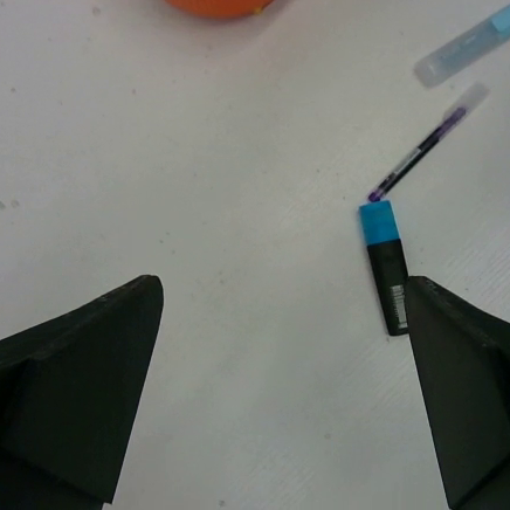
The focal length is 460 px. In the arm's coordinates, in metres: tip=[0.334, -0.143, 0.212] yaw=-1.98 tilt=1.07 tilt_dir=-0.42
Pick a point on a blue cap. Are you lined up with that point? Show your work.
Blue cap: pixel (378, 218)
Where the gripper would land, going straight down: (287, 306)
Error right in the picture: about 0.071 m
Error up in the picture: about 0.068 m
Picture right, in the arm's axes = (cos(yaw), sin(yaw)) = (cos(-1.98), sin(-1.98)) = (-0.398, -0.917)
Picture up, in the arm's axes = (-sin(yaw), cos(yaw)) = (0.917, -0.398)
Move = error right * picture right + error up * picture up = 0.071 * (-0.398, -0.917) + 0.068 * (0.917, -0.398) = (0.034, -0.092) m
New position = tip + move = (0.334, -0.143) + (0.034, -0.092) = (0.368, -0.235) m
Distance to move = sqrt(0.034^2 + (-0.092)^2) = 0.098 m
Lined up (within 0.02 m)? 0.098 >= 0.02, so no
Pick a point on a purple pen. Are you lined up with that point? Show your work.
Purple pen: pixel (476, 94)
Where the gripper would land, going straight down: (287, 306)
Error right in the picture: about 0.162 m
Error up in the picture: about 0.178 m
Picture right, in the arm's axes = (cos(yaw), sin(yaw)) = (cos(-1.98), sin(-1.98)) = (-0.398, -0.917)
Picture up, in the arm's axes = (-sin(yaw), cos(yaw)) = (0.917, -0.398)
Move = error right * picture right + error up * picture up = 0.162 * (-0.398, -0.917) + 0.178 * (0.917, -0.398) = (0.099, -0.219) m
New position = tip + move = (0.334, -0.143) + (0.099, -0.219) = (0.433, -0.362) m
Distance to move = sqrt(0.099^2 + (-0.219)^2) = 0.240 m
Lined up (within 0.02 m)? 0.240 >= 0.02, so no
